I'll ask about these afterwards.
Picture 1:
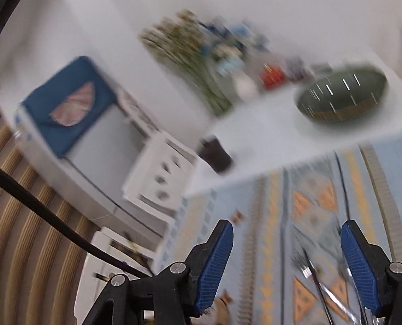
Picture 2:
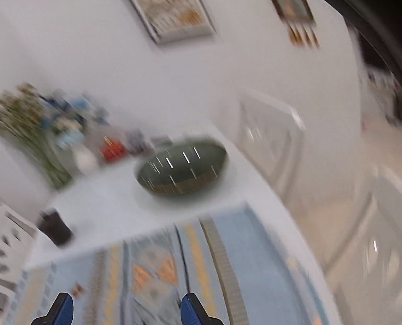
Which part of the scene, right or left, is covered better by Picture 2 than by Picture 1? right
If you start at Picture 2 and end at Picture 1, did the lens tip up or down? down
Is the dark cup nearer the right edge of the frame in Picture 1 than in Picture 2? yes
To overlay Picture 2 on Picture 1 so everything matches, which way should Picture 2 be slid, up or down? up
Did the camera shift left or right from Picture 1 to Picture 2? right
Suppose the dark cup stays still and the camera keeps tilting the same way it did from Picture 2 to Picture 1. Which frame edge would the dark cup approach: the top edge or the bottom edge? the top edge
